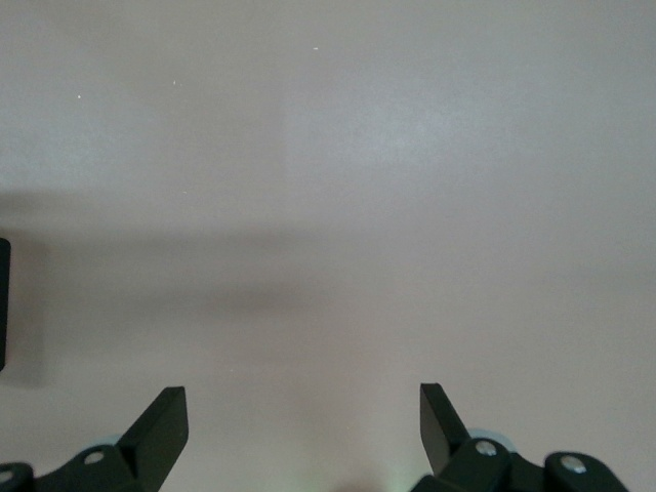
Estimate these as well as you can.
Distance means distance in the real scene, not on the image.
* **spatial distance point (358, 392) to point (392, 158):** 37.7 cm
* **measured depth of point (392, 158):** 57.9 cm
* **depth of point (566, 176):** 58.2 cm
